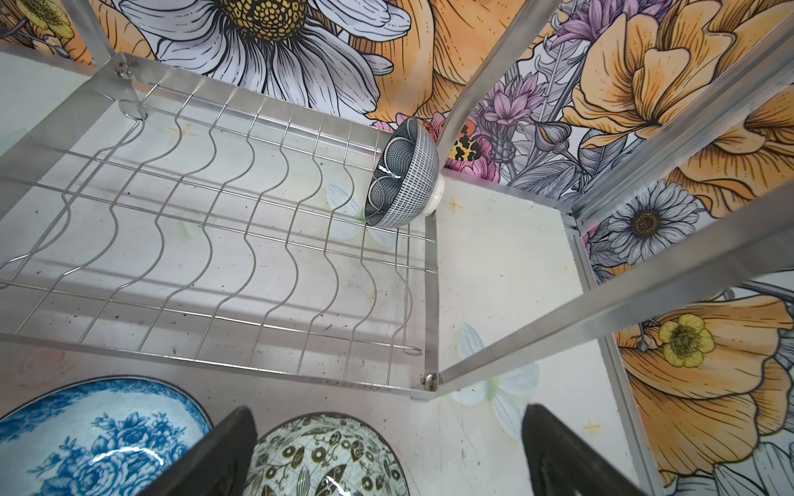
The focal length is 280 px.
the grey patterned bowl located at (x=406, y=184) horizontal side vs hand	right
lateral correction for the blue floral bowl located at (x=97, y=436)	left
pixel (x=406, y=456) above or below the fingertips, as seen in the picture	below
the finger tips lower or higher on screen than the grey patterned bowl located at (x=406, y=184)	lower
